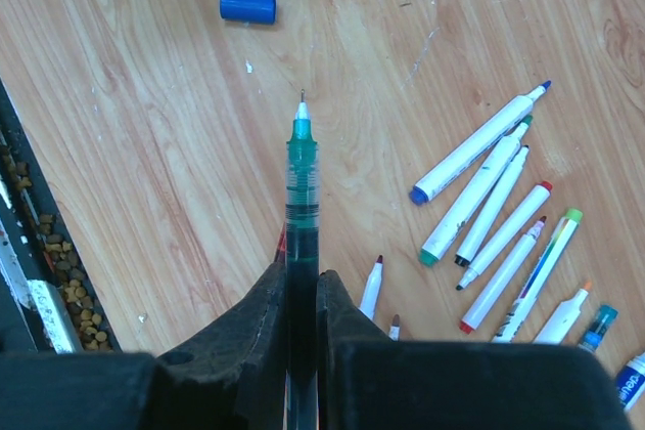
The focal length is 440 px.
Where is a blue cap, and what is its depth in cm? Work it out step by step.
Location: (251, 7)
Opposite edges: (220, 5), (276, 10)
Size in pixels = sqrt((276 - 220)^2 + (10 - 5)^2) = 56 px
Physical size: about 3.2 cm
Depth = focal length * physical size / size in pixels = 440 * 3.2 / 56 = 25.1 cm
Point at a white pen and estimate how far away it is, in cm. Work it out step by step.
Location: (514, 112)
Opposite edges: (412, 201), (548, 81)
Size in pixels = sqrt((548 - 412)^2 + (201 - 81)^2) = 181 px
Physical size: about 11.2 cm
Depth = focal length * physical size / size in pixels = 440 * 11.2 / 181 = 27.2 cm
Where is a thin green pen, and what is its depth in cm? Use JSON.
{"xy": [303, 168], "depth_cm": 12.0}
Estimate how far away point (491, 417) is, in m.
0.030
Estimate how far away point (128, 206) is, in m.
0.261
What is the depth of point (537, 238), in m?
0.271
